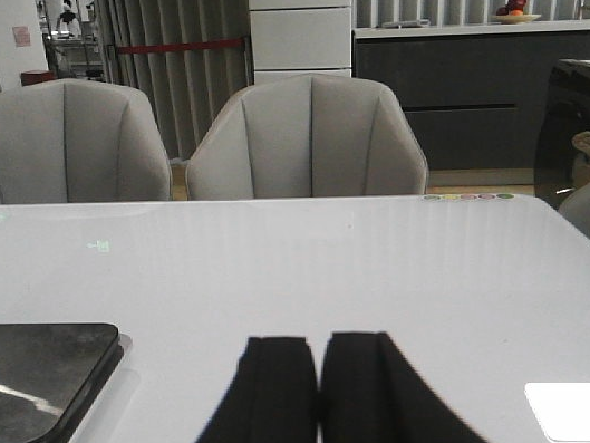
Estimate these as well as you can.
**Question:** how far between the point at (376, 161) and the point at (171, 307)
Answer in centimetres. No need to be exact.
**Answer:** 63 centimetres

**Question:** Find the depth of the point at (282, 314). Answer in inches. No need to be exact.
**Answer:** 21 inches

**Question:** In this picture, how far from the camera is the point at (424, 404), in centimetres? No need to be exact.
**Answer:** 9 centimetres

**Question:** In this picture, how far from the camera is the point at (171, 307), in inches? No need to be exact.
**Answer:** 22 inches

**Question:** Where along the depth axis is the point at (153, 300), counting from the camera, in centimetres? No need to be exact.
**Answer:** 58 centimetres

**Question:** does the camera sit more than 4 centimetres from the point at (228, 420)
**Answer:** yes

